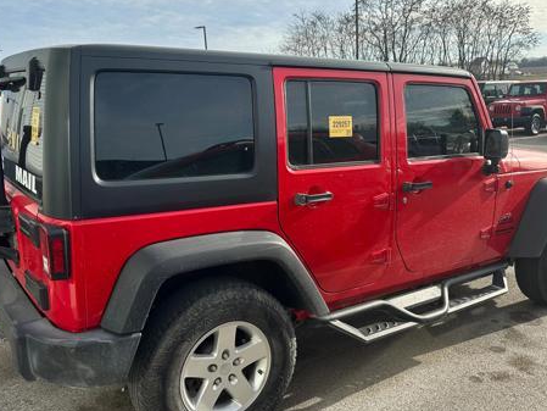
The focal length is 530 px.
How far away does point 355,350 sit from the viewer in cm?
372

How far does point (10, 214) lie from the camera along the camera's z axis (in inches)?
124

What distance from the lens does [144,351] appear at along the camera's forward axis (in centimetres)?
244

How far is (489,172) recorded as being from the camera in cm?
371

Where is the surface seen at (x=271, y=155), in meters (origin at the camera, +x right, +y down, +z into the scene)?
(-0.01, -0.25, 2.73)

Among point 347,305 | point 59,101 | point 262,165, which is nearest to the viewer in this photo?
point 59,101

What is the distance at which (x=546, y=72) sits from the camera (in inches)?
2977

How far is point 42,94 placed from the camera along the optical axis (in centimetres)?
241

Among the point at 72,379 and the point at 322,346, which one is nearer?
the point at 72,379

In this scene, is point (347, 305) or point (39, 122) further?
point (347, 305)

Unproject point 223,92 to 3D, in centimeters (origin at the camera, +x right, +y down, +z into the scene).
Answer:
(-24, -55, 262)

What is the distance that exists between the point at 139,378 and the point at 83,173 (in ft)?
3.14

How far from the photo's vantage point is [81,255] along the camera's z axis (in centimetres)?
225

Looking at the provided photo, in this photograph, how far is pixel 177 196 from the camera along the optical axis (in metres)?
2.45

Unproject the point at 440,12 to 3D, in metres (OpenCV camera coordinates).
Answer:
(8.63, -9.95, 27.68)

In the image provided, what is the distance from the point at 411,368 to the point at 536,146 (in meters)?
14.2

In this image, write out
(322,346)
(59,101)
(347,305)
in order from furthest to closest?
(322,346)
(347,305)
(59,101)

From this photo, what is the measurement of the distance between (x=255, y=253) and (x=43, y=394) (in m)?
1.74

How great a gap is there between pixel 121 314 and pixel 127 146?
73 cm

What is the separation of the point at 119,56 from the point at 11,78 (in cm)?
98

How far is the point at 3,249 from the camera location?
301 cm

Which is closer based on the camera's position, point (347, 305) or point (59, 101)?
point (59, 101)

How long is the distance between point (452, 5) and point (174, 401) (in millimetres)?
29457
